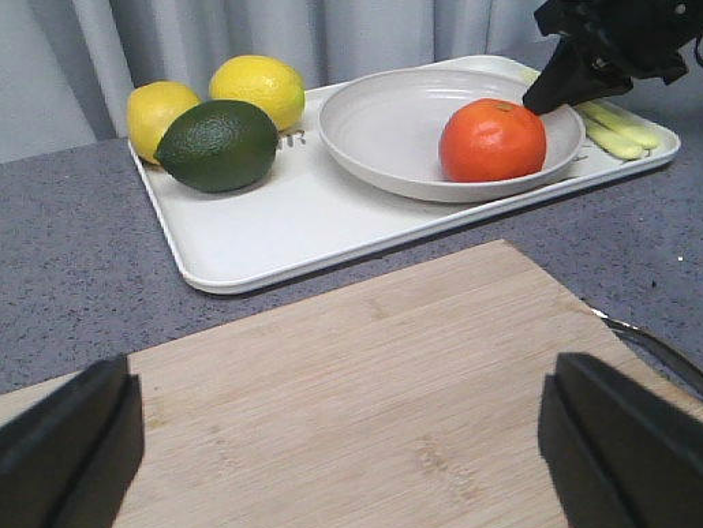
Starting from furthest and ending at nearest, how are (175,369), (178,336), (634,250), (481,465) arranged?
1. (634,250)
2. (178,336)
3. (175,369)
4. (481,465)

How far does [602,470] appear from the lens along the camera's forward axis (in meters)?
0.09

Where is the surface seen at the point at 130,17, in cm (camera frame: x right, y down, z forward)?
(-19.6, -21.9, 58.6)

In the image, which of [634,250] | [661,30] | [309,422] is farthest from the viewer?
[661,30]

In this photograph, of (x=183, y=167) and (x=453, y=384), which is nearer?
(x=453, y=384)

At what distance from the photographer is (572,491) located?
0.10m

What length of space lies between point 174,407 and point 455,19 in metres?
0.55

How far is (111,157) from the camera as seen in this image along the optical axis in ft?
1.84

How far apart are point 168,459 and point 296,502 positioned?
0.06m

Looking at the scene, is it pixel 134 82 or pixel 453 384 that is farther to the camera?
pixel 134 82

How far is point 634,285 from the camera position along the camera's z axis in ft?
1.25

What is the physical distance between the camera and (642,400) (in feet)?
0.28

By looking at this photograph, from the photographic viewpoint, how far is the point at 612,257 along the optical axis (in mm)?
404

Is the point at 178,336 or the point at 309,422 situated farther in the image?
the point at 178,336

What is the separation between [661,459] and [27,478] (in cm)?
7.2

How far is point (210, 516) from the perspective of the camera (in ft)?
0.84

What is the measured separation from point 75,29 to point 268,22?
0.17 m

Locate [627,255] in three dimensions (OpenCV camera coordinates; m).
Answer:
(0.164, -0.005, 0.404)

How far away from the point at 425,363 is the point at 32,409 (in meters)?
0.25

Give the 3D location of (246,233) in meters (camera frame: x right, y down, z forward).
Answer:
(-0.070, -0.020, 0.445)

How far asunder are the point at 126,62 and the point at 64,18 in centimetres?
5.9

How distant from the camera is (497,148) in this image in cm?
42.5

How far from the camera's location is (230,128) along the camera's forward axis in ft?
1.50
